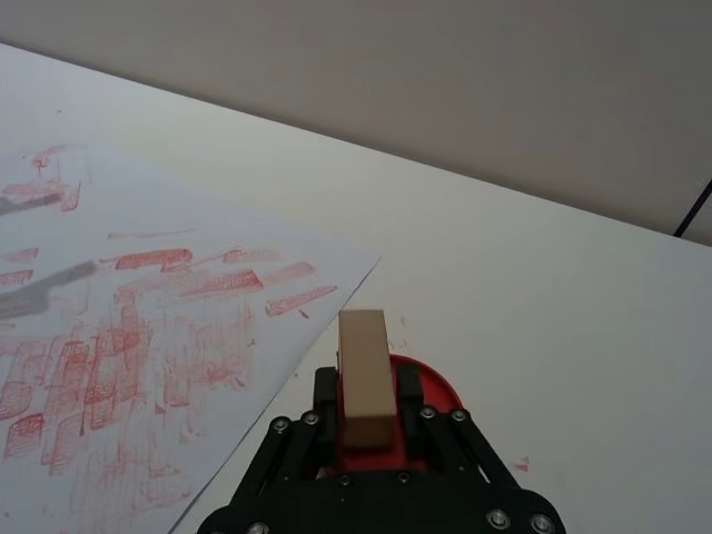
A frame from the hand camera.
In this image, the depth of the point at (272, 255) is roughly 26.0 cm.
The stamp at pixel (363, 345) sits 16.2 cm from the camera.
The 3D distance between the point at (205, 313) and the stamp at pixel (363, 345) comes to 10.2 cm.
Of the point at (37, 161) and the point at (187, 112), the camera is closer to the point at (37, 161).
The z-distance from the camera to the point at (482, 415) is 19.3 cm.
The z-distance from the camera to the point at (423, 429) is 14.3 cm.
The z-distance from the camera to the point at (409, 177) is 33.2 cm.
